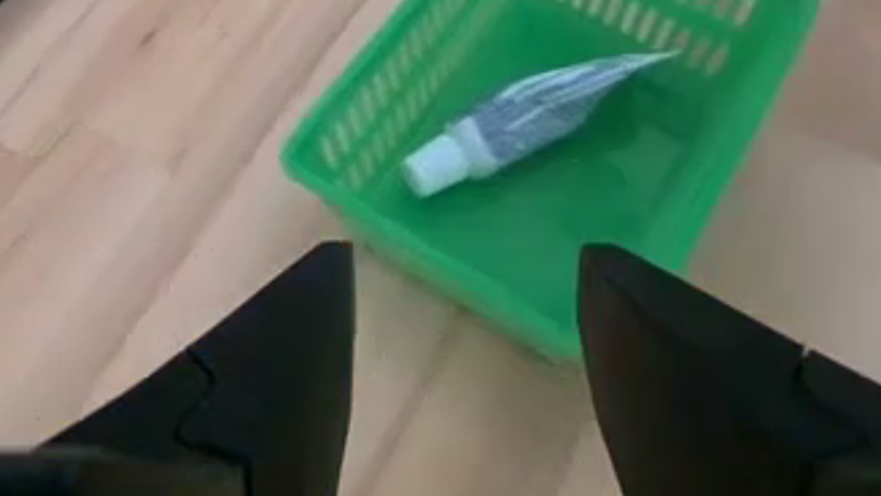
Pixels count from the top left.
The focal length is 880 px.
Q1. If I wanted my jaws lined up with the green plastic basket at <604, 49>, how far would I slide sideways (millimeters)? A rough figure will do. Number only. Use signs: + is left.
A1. -71

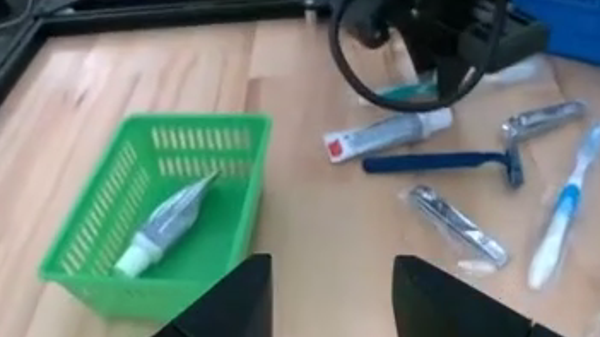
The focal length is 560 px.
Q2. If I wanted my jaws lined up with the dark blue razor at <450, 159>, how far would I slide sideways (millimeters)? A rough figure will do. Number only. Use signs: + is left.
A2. -111

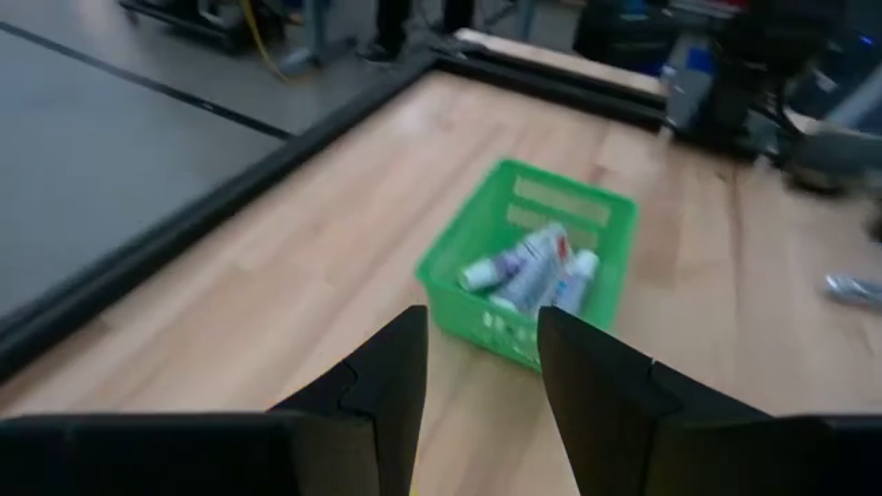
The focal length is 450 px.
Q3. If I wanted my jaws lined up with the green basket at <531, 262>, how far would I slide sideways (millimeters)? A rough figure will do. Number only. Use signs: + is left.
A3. -51

